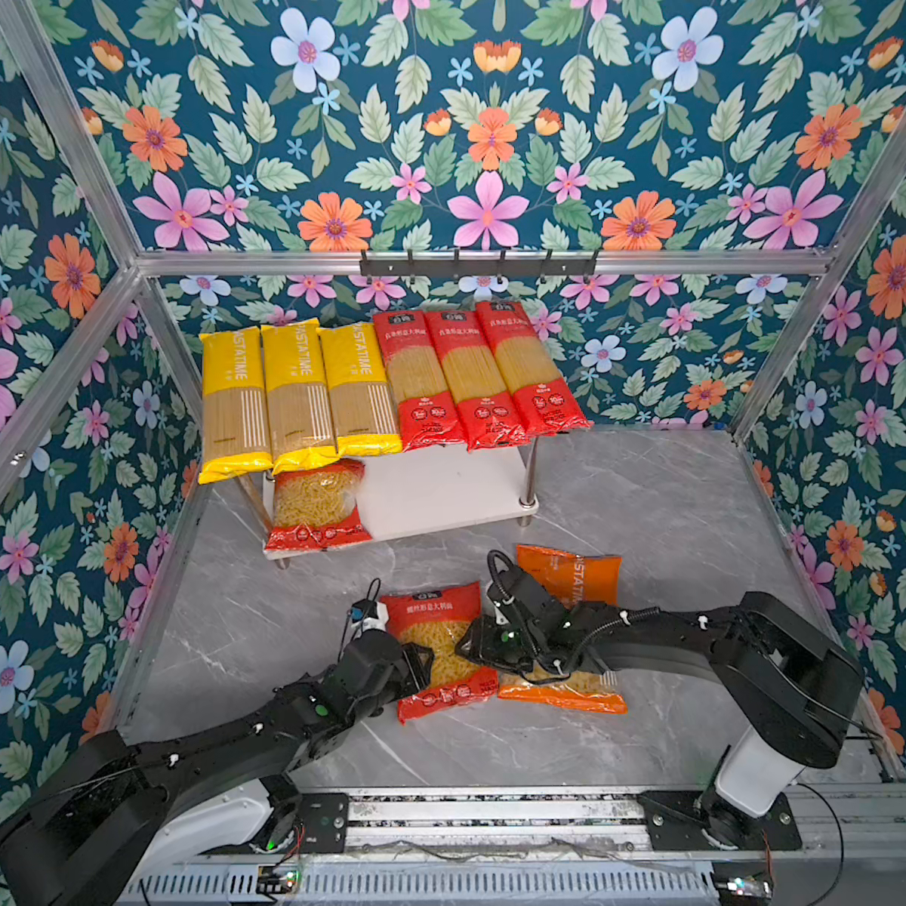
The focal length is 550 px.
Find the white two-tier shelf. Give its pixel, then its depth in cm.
(405, 494), 102.4 cm
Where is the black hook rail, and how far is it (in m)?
(409, 268), 0.936 m
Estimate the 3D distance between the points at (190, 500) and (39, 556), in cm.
40.5
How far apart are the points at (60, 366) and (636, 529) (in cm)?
98.9
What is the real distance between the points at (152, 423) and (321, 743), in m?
0.740
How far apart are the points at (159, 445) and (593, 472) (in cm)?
87.3
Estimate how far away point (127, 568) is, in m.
0.985
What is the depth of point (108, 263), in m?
0.916
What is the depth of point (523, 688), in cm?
85.3
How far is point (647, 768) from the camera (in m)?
0.808
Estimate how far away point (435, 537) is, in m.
1.052
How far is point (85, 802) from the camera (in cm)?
47.3
